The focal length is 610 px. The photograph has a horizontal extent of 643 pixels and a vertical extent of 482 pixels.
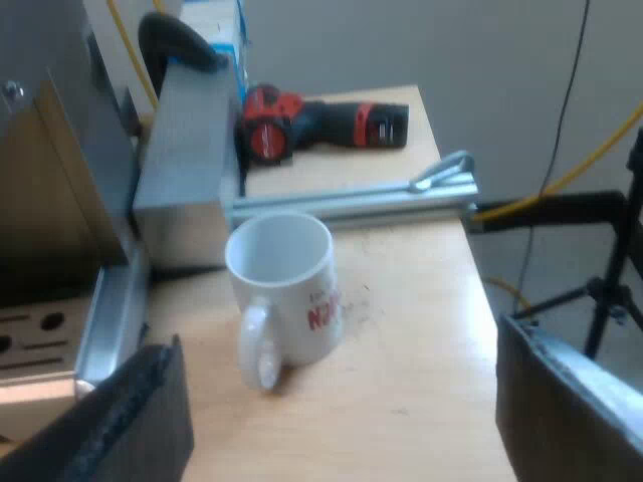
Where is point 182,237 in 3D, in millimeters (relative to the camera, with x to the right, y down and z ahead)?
(-133, -13, 553)

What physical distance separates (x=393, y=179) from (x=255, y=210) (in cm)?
15.9

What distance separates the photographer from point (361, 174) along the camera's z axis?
2.200 feet

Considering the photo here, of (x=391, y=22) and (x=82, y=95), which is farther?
(x=391, y=22)

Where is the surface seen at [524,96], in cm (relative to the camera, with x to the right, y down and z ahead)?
(42.7, -34.1, 135.8)

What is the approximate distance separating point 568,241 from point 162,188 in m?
1.32

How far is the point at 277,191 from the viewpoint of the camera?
0.66m

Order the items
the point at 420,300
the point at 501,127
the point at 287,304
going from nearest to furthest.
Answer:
the point at 287,304 → the point at 420,300 → the point at 501,127

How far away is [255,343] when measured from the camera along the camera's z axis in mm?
421

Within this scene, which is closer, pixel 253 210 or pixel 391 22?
pixel 253 210

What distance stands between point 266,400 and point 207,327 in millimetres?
94

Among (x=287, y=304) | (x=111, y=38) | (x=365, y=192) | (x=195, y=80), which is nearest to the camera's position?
(x=287, y=304)

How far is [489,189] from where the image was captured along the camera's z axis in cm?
152.6

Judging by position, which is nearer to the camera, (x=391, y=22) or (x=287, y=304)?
(x=287, y=304)

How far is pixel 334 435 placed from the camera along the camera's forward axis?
44.1 centimetres

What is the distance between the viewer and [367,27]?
4.083 ft

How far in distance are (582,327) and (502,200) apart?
36.4cm

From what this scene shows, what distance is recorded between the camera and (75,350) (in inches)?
17.57

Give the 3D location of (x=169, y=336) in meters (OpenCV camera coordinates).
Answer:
(-0.137, 0.072, 0.522)

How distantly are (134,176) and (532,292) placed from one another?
1.17 metres

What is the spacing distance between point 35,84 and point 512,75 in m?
1.13

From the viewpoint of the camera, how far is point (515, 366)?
0.11m

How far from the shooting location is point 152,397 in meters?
0.09
